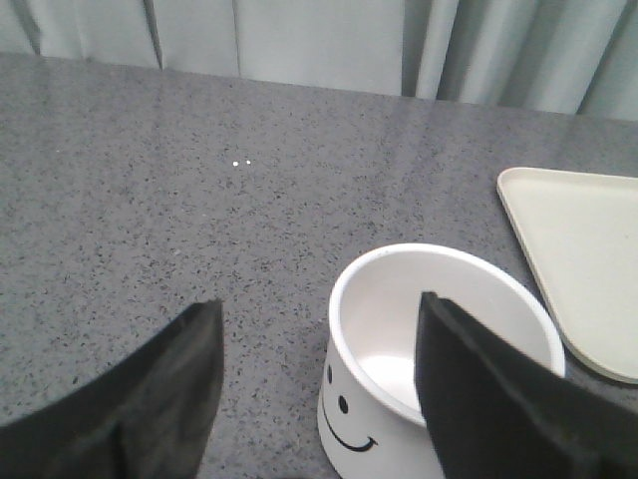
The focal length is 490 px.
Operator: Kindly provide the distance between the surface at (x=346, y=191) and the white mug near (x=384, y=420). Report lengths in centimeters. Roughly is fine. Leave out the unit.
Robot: 25
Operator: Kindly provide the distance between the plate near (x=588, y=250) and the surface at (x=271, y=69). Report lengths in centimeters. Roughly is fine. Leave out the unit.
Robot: 37
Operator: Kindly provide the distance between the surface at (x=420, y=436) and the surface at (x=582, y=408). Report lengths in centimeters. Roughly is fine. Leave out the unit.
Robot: 11
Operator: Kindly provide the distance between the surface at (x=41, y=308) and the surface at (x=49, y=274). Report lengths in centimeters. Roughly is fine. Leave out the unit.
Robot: 3
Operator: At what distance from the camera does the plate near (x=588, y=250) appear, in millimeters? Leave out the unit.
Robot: 373
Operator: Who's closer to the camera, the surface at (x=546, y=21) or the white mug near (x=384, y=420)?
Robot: white mug near (x=384, y=420)
